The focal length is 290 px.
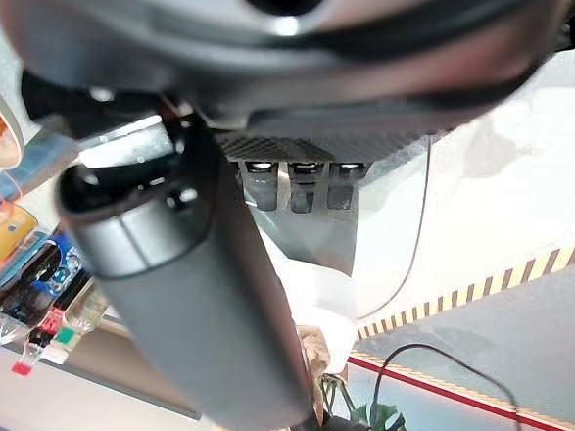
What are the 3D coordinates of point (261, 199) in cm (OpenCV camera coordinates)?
(-1.8, -1.0, 19.6)

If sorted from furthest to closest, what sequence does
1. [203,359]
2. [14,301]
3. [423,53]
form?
[14,301]
[203,359]
[423,53]

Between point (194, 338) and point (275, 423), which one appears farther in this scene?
point (275, 423)

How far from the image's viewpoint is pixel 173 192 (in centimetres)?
5.7

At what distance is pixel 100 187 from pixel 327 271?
362mm

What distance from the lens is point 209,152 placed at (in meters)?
0.06

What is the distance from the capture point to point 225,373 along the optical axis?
0.236 feet

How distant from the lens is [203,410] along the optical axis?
3.21 inches

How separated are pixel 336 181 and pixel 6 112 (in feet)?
1.27

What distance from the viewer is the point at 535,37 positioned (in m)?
0.05

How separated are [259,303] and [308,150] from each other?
1.80 inches

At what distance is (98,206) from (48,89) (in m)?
0.02

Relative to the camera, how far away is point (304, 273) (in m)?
0.39

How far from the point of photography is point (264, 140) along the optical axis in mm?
82

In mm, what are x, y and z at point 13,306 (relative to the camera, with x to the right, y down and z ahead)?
(-342, 113, 355)

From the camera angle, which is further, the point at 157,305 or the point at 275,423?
the point at 275,423

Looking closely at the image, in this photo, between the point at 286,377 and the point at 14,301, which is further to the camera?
the point at 14,301

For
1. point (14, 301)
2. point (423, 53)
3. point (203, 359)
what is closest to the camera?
point (423, 53)

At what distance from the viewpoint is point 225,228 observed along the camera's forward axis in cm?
6.5

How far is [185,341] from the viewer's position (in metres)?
0.07

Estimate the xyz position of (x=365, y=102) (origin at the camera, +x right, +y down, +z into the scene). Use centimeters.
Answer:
(1.4, -2.0, 5.5)

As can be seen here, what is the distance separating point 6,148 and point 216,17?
44.0cm
